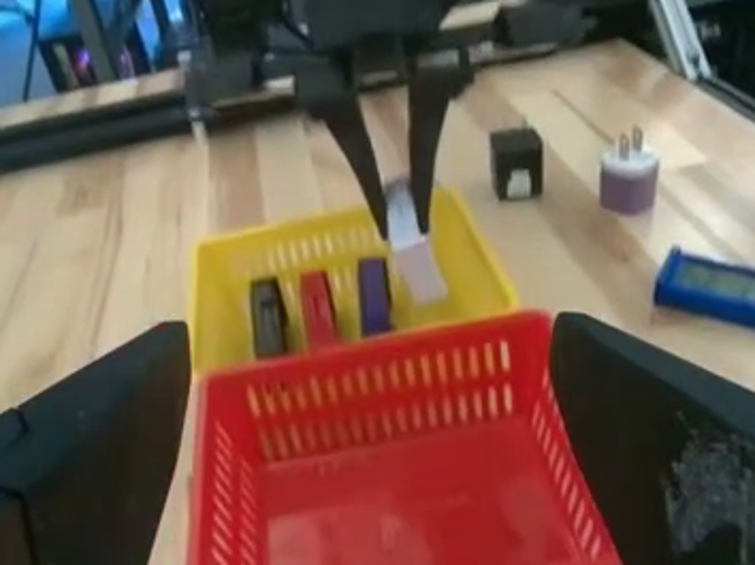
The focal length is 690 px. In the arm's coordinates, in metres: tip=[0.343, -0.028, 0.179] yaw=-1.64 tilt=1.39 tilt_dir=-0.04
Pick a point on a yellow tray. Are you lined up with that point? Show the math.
Yellow tray: pixel (280, 250)
Where the gripper would land, going straight down: below the picture
Gap right in the picture: about -0.056 m
Gap up in the picture: about 0.250 m
Picture right, in the arm's axes = (cos(yaw), sin(yaw)) = (cos(-1.64), sin(-1.64)) = (-0.069, -0.998)
Picture up, in the arm's axes = (-sin(yaw), cos(yaw)) = (0.998, -0.069)
Move = gap right * picture right + gap up * picture up = -0.056 * (-0.069, -0.998) + 0.250 * (0.998, -0.069) = (0.253, 0.039) m
Goal = tip + move = (0.343, -0.028) + (0.253, 0.039) = (0.596, 0.011) m
Length of the move = sqrt(0.253^2 + 0.039^2) = 0.256 m
Lined up (within 0.02 m)? 0.256 >= 0.02, so no
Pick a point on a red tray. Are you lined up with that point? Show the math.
Red tray: pixel (389, 485)
Where the gripper would land, going straight down: below the picture
Gap right in the picture: about -0.012 m
Gap up in the picture: about 0.118 m
Picture right, in the arm's axes = (cos(yaw), sin(yaw)) = (cos(-1.64), sin(-1.64)) = (-0.069, -0.998)
Picture up, in the arm's axes = (-sin(yaw), cos(yaw)) = (0.998, -0.069)
Move = gap right * picture right + gap up * picture up = -0.012 * (-0.069, -0.998) + 0.118 * (0.998, -0.069) = (0.119, 0.004) m
Goal = tip + move = (0.343, -0.028) + (0.119, 0.004) = (0.462, -0.024) m
Length of the move = sqrt(0.119^2 + 0.004^2) = 0.119 m
Lined up (within 0.02 m)? 0.119 >= 0.02, so no
